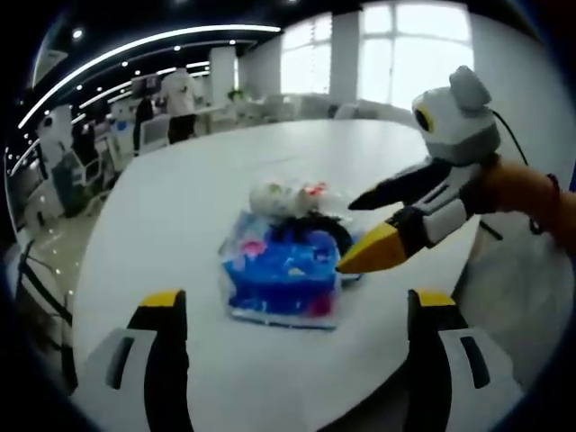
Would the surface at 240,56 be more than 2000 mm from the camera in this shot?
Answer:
yes
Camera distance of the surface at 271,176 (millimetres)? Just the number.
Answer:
495
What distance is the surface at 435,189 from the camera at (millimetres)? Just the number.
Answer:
118
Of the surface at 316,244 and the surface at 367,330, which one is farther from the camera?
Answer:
surface at 316,244
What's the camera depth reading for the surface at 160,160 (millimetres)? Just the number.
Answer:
652
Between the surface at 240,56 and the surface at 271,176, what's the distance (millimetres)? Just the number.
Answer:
6490
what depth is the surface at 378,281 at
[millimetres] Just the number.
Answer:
241
